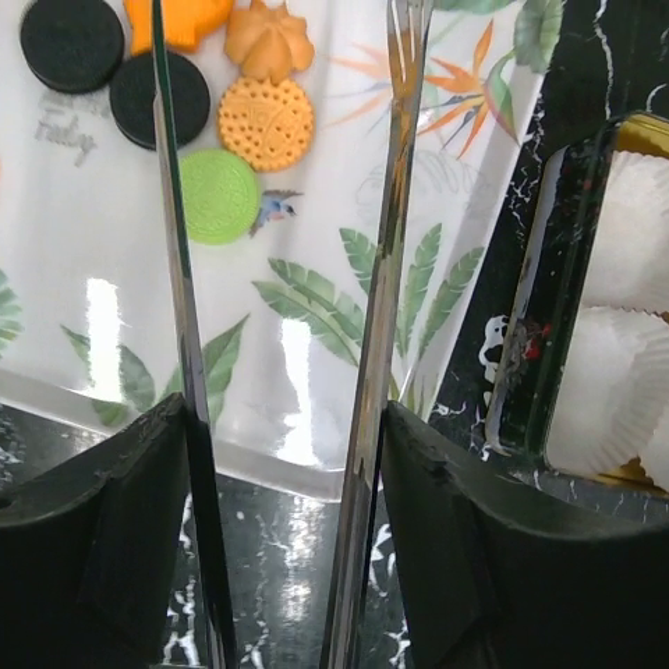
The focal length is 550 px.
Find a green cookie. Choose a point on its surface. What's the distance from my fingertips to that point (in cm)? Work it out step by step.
Where the fingertips would meet: at (289, 410), depth ≈ 14.9 cm
Green cookie: at (220, 187), depth ≈ 25.6 cm
Ahead = object depth - fingertip depth = 25.6 - 14.9 = 10.7 cm
Right of the fingertips ≈ -3.4 cm
Down from the fingertips ≈ -9.1 cm
Distance = sqrt(ahead^2 + right^2 + down^2) = sqrt(10.7^2 + (-3.4)^2 + (-9.1)^2) = 14.5 cm
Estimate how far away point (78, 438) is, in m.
0.270
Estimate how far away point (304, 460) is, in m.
0.278
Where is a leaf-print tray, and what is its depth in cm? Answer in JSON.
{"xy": [68, 340], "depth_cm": 26.2}
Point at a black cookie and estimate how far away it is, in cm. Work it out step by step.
Location: (73, 38)
Opposite edges: (22, 47), (123, 47)
Span in pixels = 123 - 22 = 101 px
Physical span ≈ 4.4 cm
Distance from the camera = focal length * physical span / span in pixels = 550 * 4.4 / 101 = 24.0 cm
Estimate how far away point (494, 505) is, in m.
0.077
